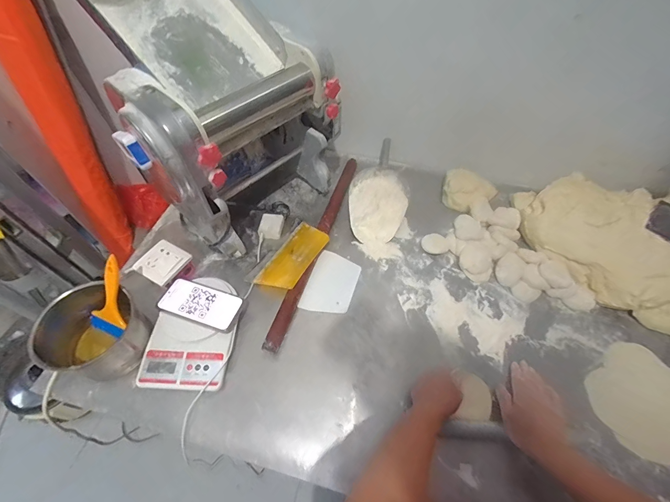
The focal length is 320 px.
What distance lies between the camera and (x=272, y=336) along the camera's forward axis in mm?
606

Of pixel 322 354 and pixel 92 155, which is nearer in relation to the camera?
pixel 322 354

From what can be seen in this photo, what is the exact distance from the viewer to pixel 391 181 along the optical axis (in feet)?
2.703

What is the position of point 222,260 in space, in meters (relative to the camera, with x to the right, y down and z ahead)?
(-0.261, 0.023, 0.740)

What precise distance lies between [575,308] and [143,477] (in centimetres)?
154.0

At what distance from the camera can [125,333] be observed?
1.887 ft

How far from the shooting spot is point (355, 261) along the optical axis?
28.87 inches

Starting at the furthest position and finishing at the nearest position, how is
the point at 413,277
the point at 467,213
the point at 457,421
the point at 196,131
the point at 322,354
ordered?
the point at 467,213
the point at 413,277
the point at 322,354
the point at 457,421
the point at 196,131

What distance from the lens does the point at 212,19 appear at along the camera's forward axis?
0.599m

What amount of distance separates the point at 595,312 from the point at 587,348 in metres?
0.090

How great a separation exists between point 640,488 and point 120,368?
2.883 feet

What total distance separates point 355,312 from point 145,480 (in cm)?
117.7

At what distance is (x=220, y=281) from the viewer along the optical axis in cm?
66.4

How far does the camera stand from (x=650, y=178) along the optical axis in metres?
0.813

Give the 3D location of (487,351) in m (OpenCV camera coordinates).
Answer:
(0.299, 0.197, 0.624)

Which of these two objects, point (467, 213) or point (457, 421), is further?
point (467, 213)

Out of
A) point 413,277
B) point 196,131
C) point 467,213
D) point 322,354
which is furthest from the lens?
point 467,213

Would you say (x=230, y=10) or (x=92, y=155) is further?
(x=92, y=155)

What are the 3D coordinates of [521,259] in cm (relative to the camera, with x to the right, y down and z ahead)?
(42.1, 2.0, 71.8)

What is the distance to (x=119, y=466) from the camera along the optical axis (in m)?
1.224

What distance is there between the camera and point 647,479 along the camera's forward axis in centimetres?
50.5

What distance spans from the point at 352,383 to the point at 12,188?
817 millimetres

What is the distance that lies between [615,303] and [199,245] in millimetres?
904
